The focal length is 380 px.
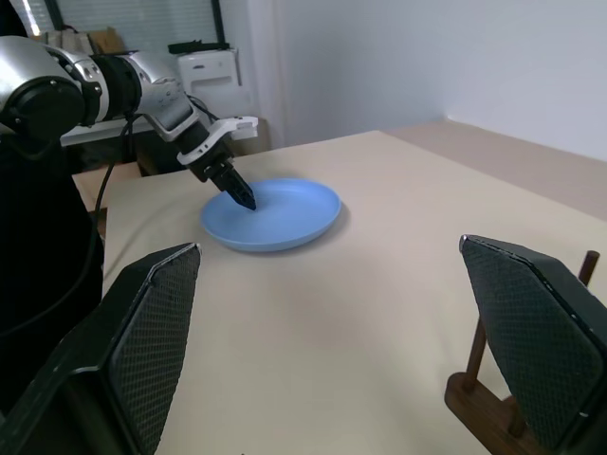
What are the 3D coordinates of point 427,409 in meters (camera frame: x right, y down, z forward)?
(0.087, 0.123, 0.251)

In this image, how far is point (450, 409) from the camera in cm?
24.8

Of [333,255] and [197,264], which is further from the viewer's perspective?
[333,255]

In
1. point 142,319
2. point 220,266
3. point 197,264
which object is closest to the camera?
point 142,319

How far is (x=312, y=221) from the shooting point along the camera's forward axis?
1.562ft

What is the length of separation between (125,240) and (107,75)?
0.21 meters

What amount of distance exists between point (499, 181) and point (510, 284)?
1.805ft

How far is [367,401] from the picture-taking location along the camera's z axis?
0.850 feet

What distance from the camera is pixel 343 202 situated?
534 mm

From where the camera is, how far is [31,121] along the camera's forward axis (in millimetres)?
305

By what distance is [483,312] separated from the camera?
0.304 ft

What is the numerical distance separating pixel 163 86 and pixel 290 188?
0.709 feet

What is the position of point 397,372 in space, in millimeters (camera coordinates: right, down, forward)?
(74, 108, 278)

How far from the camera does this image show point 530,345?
7.3cm

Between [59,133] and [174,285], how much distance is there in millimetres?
325

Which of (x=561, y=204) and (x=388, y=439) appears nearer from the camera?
(x=388, y=439)

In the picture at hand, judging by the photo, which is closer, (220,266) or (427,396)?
(427,396)

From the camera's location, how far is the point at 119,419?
59mm

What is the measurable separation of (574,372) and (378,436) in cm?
20.7

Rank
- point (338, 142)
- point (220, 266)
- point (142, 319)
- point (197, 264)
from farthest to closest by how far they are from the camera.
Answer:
1. point (338, 142)
2. point (220, 266)
3. point (197, 264)
4. point (142, 319)

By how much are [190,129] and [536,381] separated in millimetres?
455

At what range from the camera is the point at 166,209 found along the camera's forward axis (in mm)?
560

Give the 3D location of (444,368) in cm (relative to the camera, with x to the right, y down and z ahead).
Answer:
(10.9, 10.5, 27.7)
